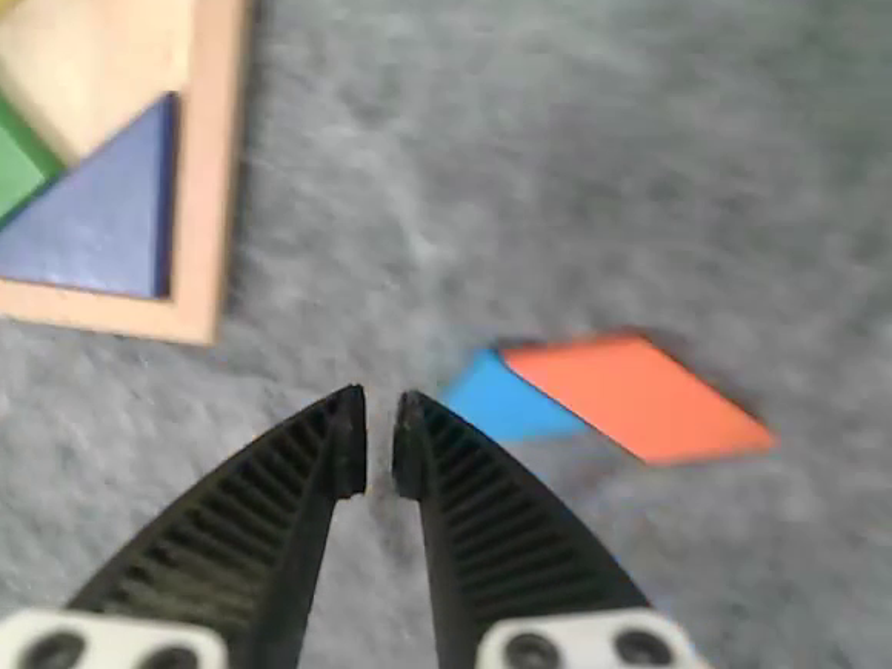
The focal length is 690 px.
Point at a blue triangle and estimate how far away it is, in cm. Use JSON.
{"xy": [500, 400], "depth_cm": 17.5}
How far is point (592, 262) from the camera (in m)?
0.17
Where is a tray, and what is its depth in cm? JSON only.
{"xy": [223, 116], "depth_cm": 15.2}
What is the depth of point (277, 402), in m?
0.18
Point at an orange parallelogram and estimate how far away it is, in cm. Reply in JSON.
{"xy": [631, 394], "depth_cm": 17.3}
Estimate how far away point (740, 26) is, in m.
0.15
